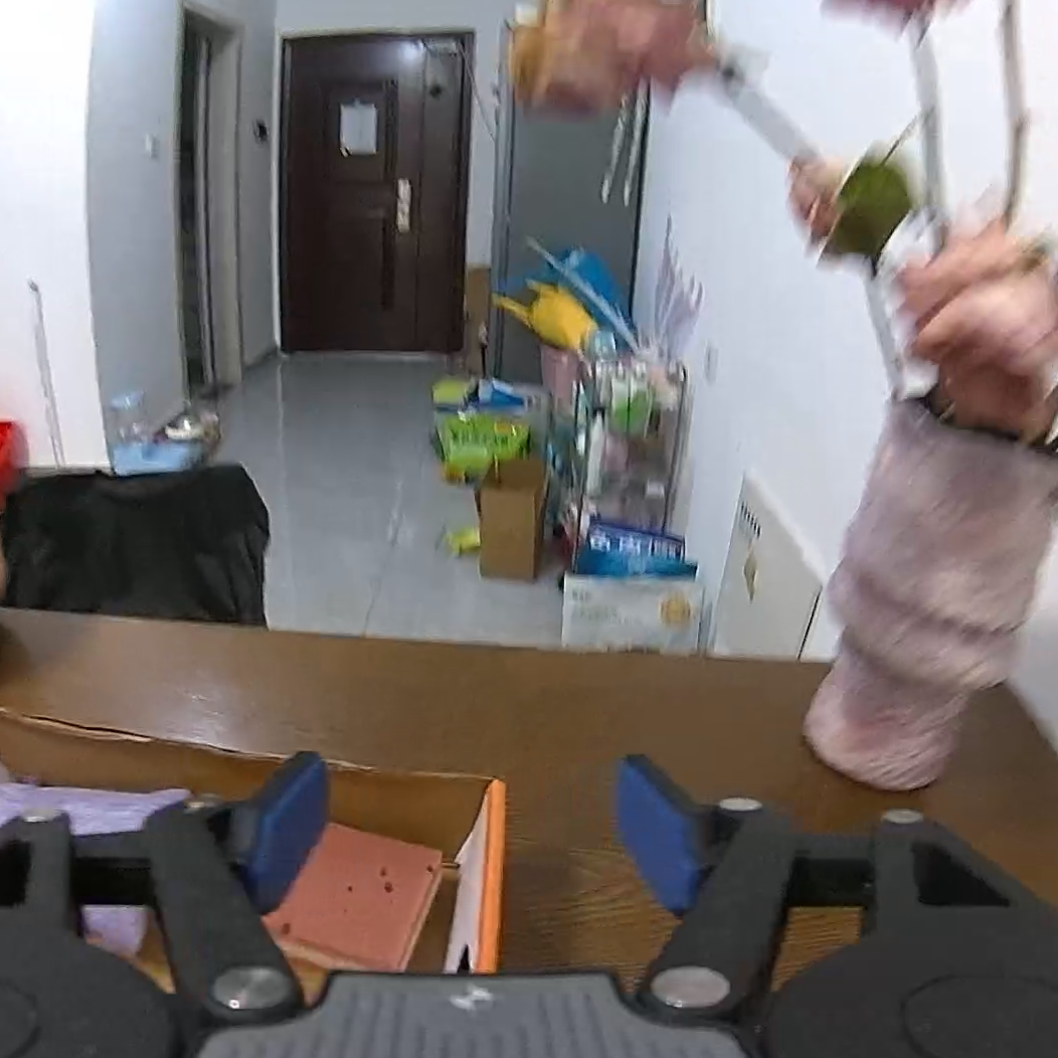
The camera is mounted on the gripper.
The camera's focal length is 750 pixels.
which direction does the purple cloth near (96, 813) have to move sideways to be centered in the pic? Right
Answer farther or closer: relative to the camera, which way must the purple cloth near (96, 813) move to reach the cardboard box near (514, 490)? Farther
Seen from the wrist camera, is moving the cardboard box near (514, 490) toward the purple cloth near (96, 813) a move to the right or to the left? Left
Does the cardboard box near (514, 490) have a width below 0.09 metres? No
